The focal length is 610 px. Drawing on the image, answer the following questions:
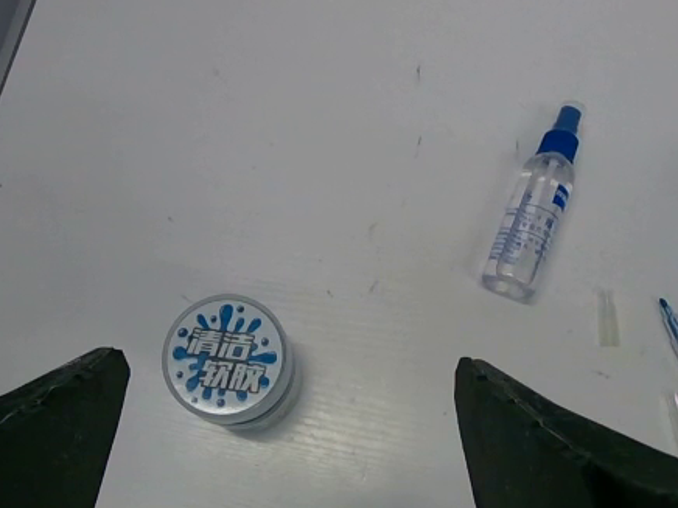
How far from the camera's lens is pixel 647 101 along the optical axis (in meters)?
0.421

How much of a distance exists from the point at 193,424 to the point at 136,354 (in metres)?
0.058

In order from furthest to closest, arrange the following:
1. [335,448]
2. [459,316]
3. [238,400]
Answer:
1. [459,316]
2. [335,448]
3. [238,400]

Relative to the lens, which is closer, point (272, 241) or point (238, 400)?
point (238, 400)

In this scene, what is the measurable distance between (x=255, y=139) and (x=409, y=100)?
0.355 ft

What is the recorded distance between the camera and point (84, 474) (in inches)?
4.79

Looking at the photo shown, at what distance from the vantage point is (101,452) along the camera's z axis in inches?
5.23

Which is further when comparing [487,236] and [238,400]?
[487,236]

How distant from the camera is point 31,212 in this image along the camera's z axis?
406 millimetres

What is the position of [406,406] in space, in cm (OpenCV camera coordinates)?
(3.9, 8.9, 35.3)

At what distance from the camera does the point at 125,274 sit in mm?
388

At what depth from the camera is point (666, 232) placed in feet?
1.269

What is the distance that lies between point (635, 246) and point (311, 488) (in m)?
0.245

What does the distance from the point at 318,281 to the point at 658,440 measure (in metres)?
0.215

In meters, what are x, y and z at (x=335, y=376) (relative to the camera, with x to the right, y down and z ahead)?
(-0.003, 0.073, 0.360)

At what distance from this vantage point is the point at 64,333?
375 millimetres

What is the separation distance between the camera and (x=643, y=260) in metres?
0.380
